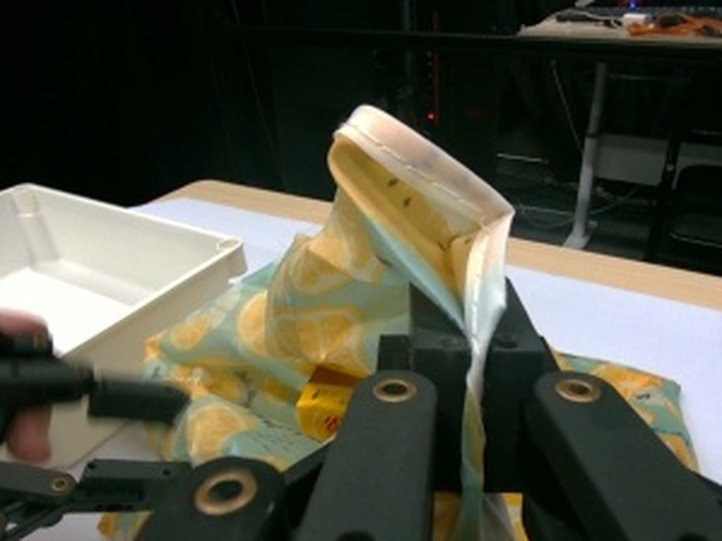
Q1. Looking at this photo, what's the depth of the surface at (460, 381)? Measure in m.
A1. About 0.079 m.

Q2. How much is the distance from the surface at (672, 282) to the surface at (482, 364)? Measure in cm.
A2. Best guess: 46.5 cm.

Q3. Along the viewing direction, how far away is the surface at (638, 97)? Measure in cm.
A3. 159.3 cm.

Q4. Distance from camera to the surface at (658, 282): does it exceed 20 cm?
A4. yes

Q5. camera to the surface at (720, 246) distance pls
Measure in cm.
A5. Around 93.8 cm.

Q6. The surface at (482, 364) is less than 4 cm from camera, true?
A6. no

